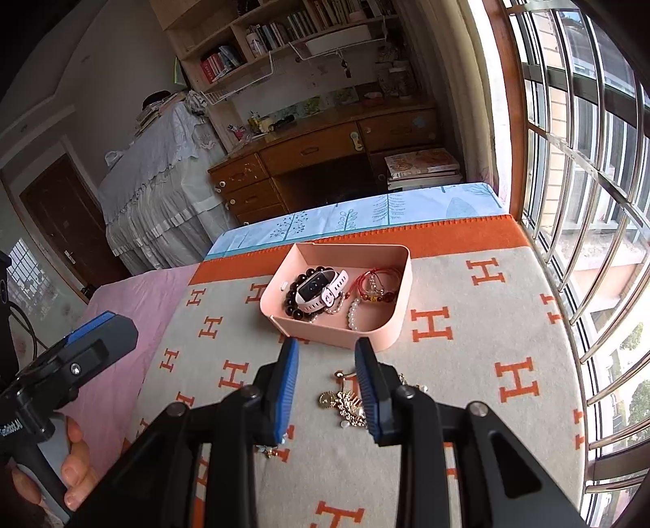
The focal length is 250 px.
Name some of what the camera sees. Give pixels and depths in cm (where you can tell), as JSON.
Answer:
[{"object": "gold pearl brooch", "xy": [345, 400], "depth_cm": 23.3}, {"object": "pink tray", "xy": [400, 309], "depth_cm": 25.9}, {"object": "barred window", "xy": [589, 202]}, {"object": "white-strapped watch", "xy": [321, 290]}]

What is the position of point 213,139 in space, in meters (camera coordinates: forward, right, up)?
(1.239, -0.692, 0.868)

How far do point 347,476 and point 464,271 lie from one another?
27.5 centimetres

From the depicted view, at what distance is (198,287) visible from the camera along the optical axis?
1.597ft

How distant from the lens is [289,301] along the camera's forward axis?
1.133 feet

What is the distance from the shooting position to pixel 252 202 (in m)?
1.281

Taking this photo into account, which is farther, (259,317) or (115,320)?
(259,317)

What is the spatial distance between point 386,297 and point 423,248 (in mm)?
109

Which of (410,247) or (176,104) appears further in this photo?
(176,104)

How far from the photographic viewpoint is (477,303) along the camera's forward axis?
0.827 ft

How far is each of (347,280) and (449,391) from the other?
202 mm

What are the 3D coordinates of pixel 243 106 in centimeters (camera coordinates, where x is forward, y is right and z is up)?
(128.6, -55.1, 114.9)

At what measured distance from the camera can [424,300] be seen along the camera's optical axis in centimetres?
28.4

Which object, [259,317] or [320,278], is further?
[259,317]

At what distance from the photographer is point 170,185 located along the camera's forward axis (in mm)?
1180

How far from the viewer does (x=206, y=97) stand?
3.285 ft

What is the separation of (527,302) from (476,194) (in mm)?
252

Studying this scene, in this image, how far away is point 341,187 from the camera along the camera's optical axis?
4.660ft
